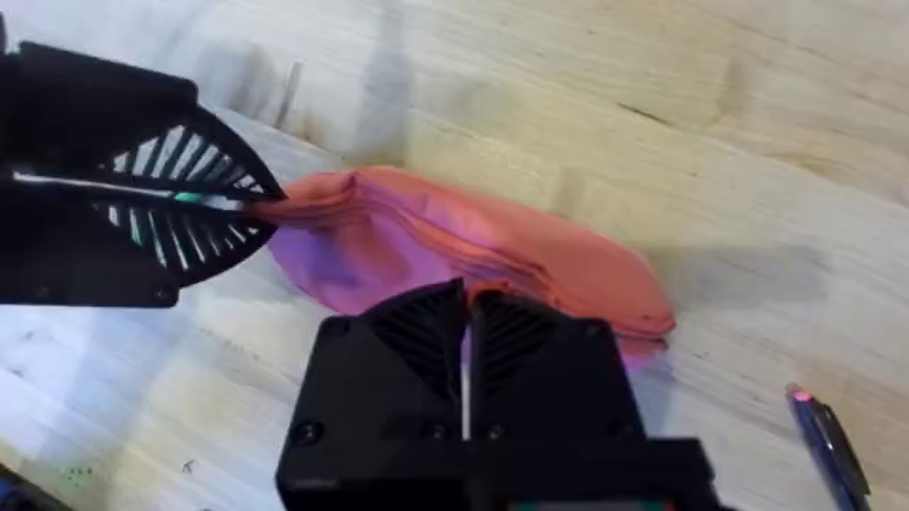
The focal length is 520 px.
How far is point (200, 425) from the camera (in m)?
0.332
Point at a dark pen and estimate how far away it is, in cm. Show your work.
Position in the image: (830, 436)
Endpoints: (813, 456), (847, 439)
Apparent span = sqrt((847 - 813)^2 + (456 - 439)^2) = 38 px
Actual span ≈ 1.8 cm
Distance from the camera = focal length * actual span / apparent span = 520 * 1.8 / 38 = 24.6 cm
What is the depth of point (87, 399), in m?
0.347
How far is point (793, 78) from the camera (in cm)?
28.3
